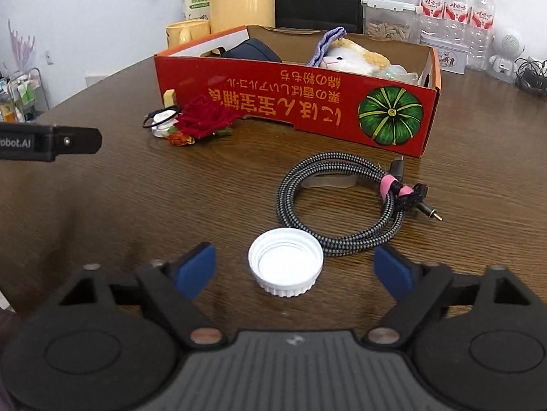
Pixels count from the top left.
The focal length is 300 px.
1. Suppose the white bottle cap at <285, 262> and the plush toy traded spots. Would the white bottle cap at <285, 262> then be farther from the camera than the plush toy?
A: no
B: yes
B: yes
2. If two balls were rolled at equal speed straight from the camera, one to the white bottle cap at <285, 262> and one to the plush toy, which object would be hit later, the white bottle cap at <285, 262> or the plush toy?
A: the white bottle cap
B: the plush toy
B: the plush toy
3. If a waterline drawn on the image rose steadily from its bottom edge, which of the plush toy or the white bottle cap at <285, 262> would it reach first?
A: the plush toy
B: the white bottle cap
B: the white bottle cap
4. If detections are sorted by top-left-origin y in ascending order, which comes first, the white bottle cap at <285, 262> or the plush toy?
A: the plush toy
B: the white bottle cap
A: the plush toy
